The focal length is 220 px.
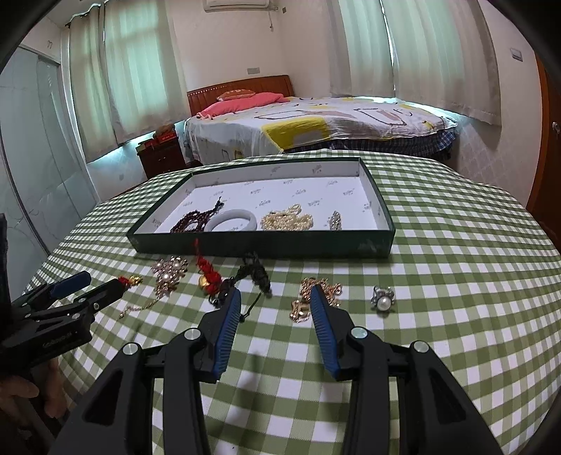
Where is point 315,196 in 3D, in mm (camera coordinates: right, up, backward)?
(62, 66, -309)

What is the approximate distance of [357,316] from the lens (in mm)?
154

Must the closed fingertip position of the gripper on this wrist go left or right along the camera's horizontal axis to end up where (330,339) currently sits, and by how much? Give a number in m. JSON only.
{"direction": "right", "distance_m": 0.022}

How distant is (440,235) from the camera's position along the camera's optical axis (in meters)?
0.203

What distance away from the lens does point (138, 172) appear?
2.110m

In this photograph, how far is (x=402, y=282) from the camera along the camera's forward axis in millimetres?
169

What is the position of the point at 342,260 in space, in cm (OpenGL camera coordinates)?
(6.7, -1.9, -20.4)

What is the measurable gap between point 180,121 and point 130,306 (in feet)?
8.098

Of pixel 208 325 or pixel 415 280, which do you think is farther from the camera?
pixel 415 280

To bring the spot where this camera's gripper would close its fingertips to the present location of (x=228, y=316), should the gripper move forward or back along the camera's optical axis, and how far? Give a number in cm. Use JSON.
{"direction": "back", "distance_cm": 3.4}

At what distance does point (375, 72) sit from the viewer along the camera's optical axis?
1.212 metres

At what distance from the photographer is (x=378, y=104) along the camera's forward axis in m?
1.131

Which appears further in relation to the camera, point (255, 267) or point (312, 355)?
point (255, 267)

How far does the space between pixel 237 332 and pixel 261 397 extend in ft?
0.192

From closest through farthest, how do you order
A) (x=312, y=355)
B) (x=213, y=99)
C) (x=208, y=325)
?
(x=208, y=325), (x=312, y=355), (x=213, y=99)

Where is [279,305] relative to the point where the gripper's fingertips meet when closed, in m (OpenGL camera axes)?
(0.004, -0.018, -0.047)

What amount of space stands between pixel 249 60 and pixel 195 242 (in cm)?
294.5

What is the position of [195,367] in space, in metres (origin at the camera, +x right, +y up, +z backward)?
(-0.029, -0.046, -0.065)

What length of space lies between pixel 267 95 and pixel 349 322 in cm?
246.1

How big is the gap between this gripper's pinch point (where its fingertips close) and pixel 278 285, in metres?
0.065

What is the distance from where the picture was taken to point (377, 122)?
2.359 ft

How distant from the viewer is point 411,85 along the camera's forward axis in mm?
1033

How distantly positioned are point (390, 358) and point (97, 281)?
35.2 cm

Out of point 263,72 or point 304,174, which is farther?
point 263,72

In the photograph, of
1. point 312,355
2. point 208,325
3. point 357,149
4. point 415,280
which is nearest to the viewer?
point 208,325

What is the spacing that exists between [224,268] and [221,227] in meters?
0.078

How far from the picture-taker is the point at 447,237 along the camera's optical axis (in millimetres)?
198
